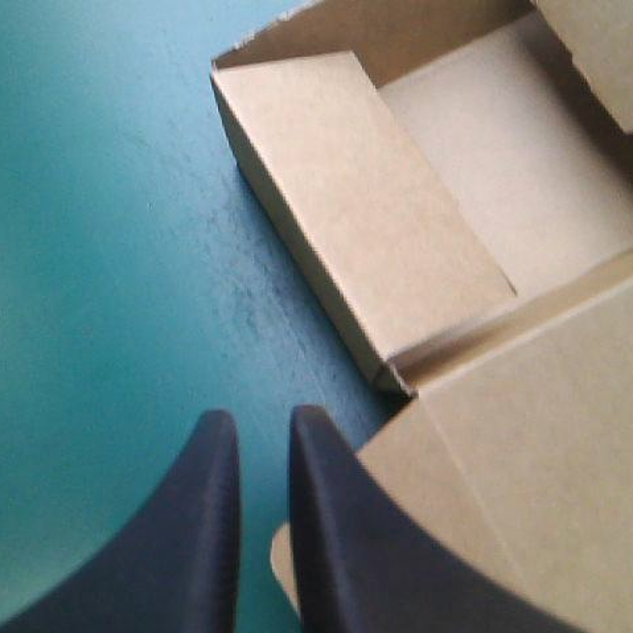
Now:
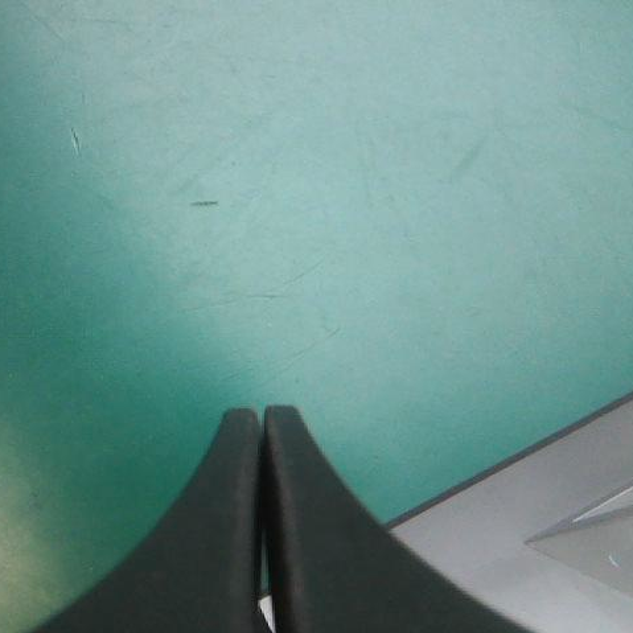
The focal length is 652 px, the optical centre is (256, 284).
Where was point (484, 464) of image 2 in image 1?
out of view
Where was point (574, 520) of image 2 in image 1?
out of view
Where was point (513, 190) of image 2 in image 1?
out of view
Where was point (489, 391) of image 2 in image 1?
out of view
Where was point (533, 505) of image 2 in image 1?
out of view
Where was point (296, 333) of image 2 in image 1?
out of view
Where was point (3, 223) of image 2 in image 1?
out of view
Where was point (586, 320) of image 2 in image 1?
out of view
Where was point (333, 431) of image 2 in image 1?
out of view
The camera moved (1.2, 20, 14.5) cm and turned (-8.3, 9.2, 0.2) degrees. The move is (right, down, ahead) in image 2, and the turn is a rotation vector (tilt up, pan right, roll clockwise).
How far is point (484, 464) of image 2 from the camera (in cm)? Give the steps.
Same point in image 1: out of view, so can't triangulate
Depth by eye ~ 23.0 cm
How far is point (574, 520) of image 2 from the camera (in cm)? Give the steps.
Same point in image 1: out of view, so can't triangulate
Depth by eye ~ 22.9 cm
